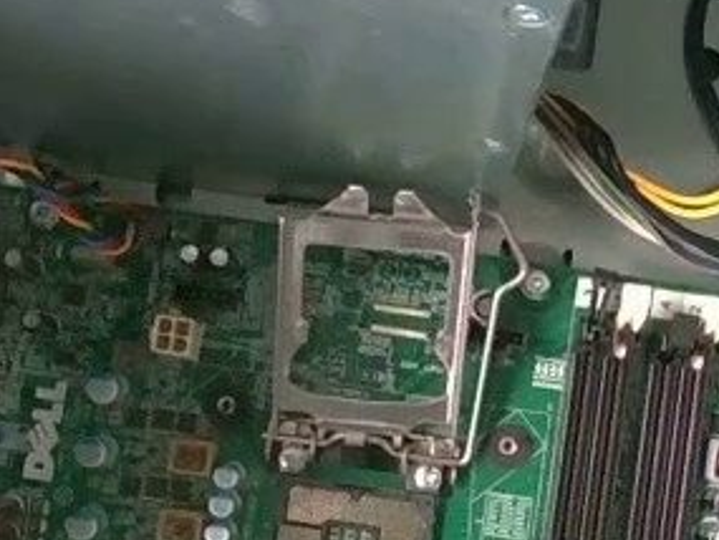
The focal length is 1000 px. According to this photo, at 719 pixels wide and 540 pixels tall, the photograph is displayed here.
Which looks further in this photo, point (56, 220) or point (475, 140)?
point (56, 220)

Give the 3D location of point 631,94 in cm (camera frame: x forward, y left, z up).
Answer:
(28.2, -7.6, 4.9)

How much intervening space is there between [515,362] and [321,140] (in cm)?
8.3

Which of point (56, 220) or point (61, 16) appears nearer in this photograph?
point (61, 16)

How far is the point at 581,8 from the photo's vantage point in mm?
285

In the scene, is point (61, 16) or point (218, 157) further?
point (218, 157)

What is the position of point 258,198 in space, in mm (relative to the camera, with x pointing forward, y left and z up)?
(281, 27, 19)

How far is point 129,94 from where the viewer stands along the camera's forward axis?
21.0 cm

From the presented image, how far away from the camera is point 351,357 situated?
0.865ft

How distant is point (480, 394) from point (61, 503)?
0.369 ft

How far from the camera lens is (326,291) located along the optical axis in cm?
26.7

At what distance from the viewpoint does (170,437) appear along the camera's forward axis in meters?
0.262

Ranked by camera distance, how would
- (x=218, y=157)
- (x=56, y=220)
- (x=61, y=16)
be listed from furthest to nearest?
1. (x=56, y=220)
2. (x=218, y=157)
3. (x=61, y=16)

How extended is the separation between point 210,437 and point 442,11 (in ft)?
0.479

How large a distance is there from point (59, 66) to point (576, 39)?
146mm

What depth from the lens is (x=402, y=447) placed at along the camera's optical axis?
255 millimetres

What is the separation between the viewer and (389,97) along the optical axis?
0.609 feet

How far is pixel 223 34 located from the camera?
170mm

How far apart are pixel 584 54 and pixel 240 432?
0.140 metres

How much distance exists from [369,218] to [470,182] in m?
0.026

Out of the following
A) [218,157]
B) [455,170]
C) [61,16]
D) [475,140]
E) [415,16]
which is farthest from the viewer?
[218,157]

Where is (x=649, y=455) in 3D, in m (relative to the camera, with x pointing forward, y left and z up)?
(0.249, -0.075, -0.047)

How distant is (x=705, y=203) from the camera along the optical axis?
0.227 meters
